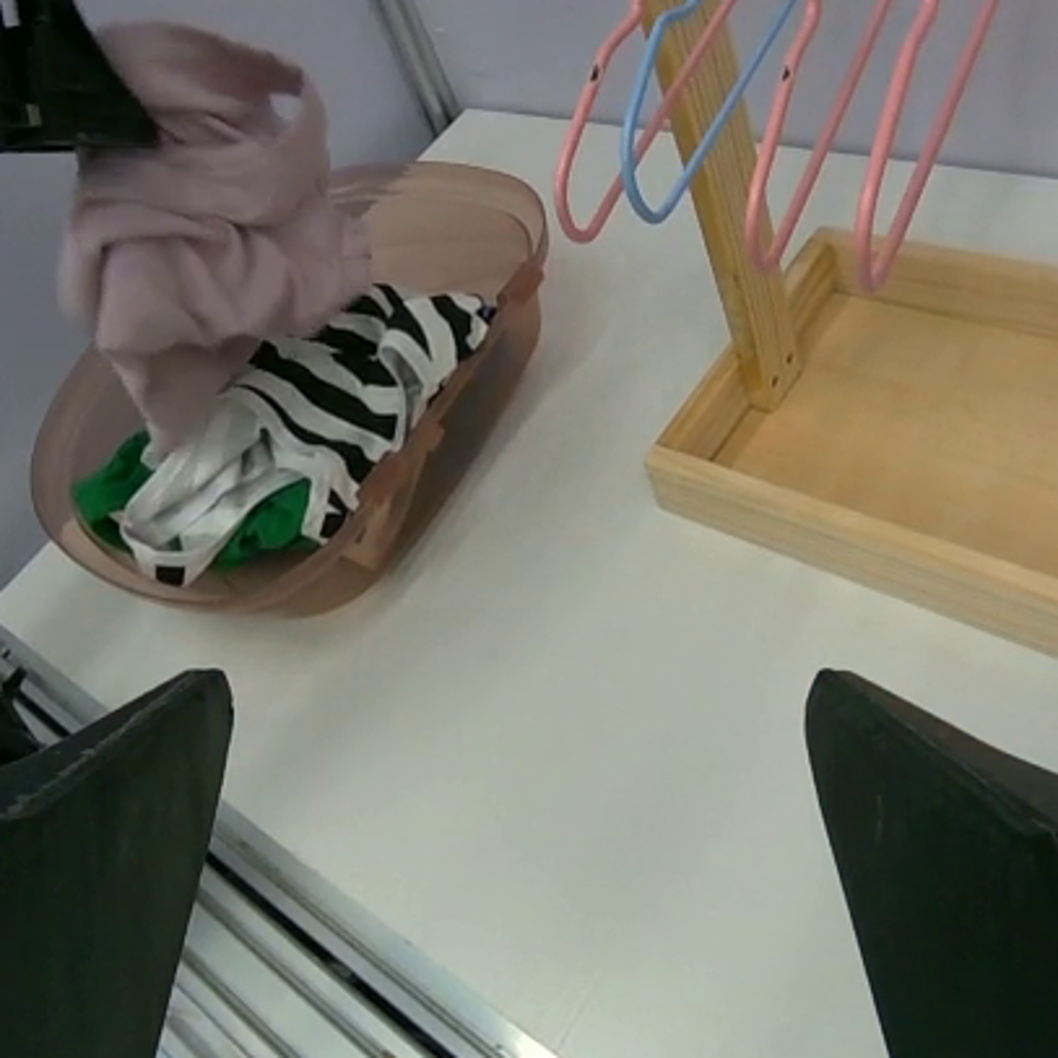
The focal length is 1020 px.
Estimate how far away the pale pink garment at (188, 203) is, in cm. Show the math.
Actual size ~ 18.2 cm
Edge pixels: (59, 289), (323, 114)
Size in pixels = sqrt((323 - 59)**2 + (289 - 114)**2) = 317 px
Depth = focal length * actual size / size in pixels = 1020 * 18.2 / 317 = 58.6 cm
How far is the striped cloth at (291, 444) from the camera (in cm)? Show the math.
Actual size ~ 27.1 cm
Edge pixels: (160, 576), (442, 294)
Size in pixels = sqrt((442 - 160)**2 + (576 - 294)**2) = 399 px
Depth = focal length * actual size / size in pixels = 1020 * 27.1 / 399 = 69.3 cm
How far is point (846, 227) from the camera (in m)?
0.795
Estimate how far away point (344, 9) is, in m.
0.988
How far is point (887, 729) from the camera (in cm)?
11.8
